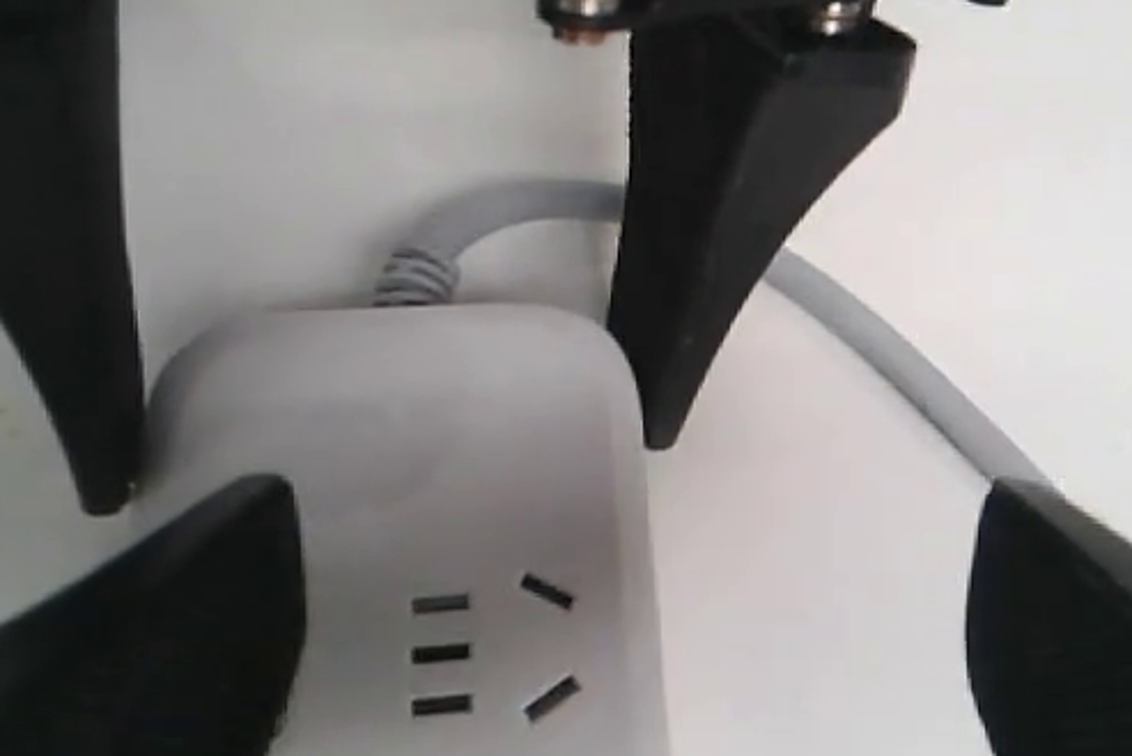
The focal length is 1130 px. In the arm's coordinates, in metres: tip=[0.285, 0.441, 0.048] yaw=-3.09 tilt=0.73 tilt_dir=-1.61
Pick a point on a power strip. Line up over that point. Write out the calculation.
Power strip: at (469, 750)
Spot straight below the gripper: (606, 646)
Error right in the image: about -0.018 m
Error up in the image: about -0.013 m
Image right, in the arm's axes = (cos(yaw), sin(yaw)) = (cos(-3.09), sin(-3.09)) = (-0.999, -0.052)
Image up, in the arm's axes = (-sin(yaw), cos(yaw)) = (0.052, -0.999)
Move = error right * image right + error up * image up = -0.018 * (-0.999, -0.052) + (-0.013) * (0.052, -0.999) = (0.017, 0.014) m
New position = tip + move = (0.285, 0.441) + (0.017, 0.014) = (0.302, 0.455) m
Length of the move = sqrt(0.017^2 + 0.014^2) = 0.022 m
Already lined up (within 0.02 m)? 0.022 >= 0.02, so no
